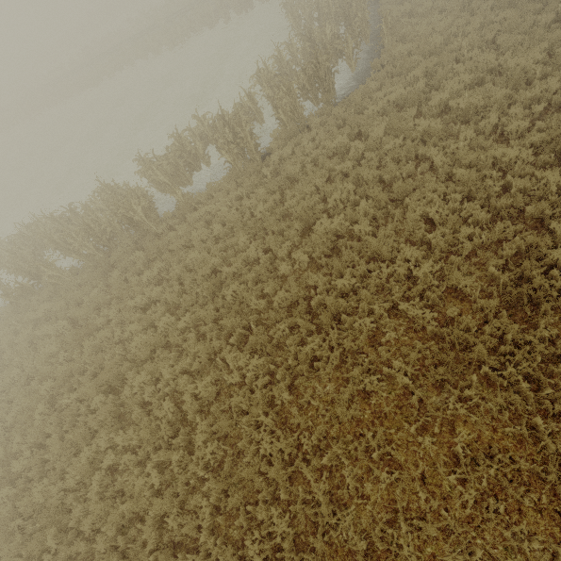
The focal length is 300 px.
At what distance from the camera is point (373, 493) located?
5.58 meters

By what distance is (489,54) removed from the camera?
9.72 meters

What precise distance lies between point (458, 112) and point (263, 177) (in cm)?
680

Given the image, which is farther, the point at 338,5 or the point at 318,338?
the point at 338,5

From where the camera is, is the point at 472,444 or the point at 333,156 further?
the point at 333,156

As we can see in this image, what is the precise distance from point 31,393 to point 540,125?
1700 centimetres

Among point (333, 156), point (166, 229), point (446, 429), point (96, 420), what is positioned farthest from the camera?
point (166, 229)

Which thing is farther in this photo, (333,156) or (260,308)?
(333,156)

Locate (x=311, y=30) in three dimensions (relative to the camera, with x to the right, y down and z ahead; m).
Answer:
(1.46, -11.61, 14.10)

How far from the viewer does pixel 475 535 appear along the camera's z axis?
15.8 ft

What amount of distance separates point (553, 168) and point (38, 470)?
15811 mm

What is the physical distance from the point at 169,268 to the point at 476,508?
34.5ft

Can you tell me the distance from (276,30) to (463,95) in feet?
53.1

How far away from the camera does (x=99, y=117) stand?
27.2 m

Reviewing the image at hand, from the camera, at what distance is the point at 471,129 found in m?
8.53

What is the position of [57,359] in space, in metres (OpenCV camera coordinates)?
(-7.98, 2.85, 10.92)

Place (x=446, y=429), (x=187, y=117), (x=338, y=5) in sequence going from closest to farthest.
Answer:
(x=446, y=429) < (x=338, y=5) < (x=187, y=117)

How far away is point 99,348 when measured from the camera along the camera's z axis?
10559 millimetres

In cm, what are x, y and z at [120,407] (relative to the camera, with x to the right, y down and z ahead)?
(-461, 367, 873)

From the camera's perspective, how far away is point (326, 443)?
636 centimetres

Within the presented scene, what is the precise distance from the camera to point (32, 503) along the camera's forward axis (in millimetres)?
7956
